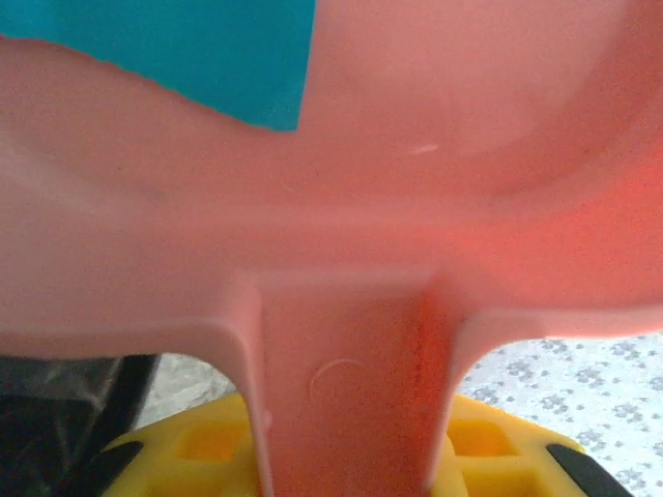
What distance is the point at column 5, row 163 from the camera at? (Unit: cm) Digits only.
6.8
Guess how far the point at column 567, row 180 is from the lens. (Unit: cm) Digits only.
7.4
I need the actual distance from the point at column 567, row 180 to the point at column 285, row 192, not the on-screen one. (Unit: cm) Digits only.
5.2
